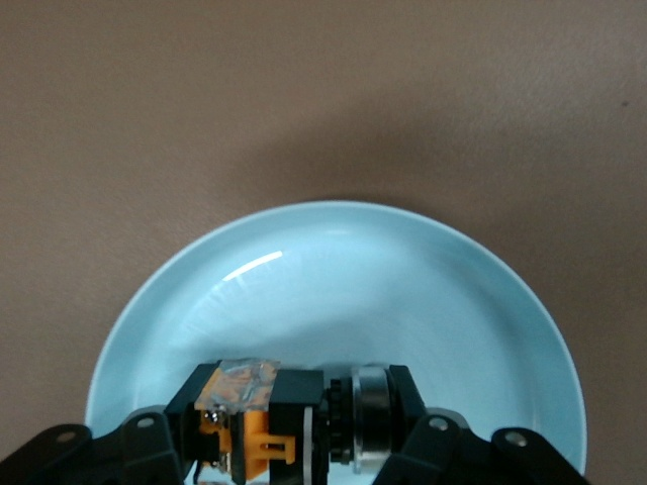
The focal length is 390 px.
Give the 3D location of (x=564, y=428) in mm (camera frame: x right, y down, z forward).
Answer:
(90, 69, 146)

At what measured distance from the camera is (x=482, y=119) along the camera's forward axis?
5.94 inches

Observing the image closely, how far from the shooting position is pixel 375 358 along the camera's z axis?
0.153m

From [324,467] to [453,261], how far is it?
8.4 cm

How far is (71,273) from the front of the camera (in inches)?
6.18

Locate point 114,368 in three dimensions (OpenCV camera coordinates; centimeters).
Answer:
(-7.9, 4.5, 14.4)

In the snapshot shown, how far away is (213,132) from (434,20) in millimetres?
94

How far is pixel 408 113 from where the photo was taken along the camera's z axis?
5.93 inches

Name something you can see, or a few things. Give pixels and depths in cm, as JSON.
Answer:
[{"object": "orange switch", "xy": [254, 445], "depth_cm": 12.5}]

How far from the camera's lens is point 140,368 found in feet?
0.488

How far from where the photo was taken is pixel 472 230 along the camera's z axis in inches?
6.12

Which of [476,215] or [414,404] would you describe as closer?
[414,404]

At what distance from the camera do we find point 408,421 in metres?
0.120

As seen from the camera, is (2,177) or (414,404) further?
(2,177)

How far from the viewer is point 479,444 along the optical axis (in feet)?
0.362

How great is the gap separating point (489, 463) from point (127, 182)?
15.5 centimetres

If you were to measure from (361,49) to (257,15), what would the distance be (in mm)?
41
